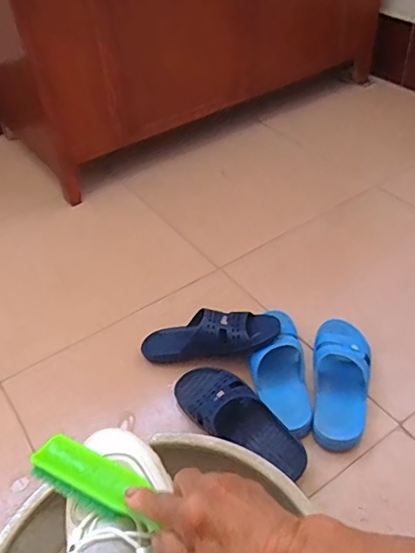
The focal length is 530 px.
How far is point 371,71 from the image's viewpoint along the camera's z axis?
1.64 metres

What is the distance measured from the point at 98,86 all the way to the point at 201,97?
13.07 inches

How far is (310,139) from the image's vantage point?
4.953 ft

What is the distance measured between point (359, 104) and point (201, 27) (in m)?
0.62

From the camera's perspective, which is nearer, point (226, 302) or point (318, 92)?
point (226, 302)

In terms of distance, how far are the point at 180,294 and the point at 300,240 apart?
0.29 metres

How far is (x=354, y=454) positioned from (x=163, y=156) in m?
0.97

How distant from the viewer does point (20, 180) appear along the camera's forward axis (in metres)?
1.41

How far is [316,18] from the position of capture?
4.837 feet

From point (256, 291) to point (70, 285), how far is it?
15.66 inches

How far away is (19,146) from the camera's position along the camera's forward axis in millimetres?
1543

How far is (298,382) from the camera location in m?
0.86

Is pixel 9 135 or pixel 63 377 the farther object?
pixel 9 135

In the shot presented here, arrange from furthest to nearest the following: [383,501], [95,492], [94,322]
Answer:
1. [94,322]
2. [383,501]
3. [95,492]

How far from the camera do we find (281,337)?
900 mm

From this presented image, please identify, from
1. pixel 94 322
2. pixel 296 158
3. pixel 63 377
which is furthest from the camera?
pixel 296 158

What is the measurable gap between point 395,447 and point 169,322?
1.545ft

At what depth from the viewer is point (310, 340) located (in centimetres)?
97.6

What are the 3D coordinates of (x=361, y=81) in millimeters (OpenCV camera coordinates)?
(484, -612, 1666)

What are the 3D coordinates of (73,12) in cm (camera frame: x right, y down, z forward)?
(-27.0, -53.3, 109.2)

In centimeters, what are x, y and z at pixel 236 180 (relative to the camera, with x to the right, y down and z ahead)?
(7.3, -24.4, 134.7)

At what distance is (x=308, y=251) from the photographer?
113.0 cm

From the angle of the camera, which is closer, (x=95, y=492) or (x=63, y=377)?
(x=95, y=492)
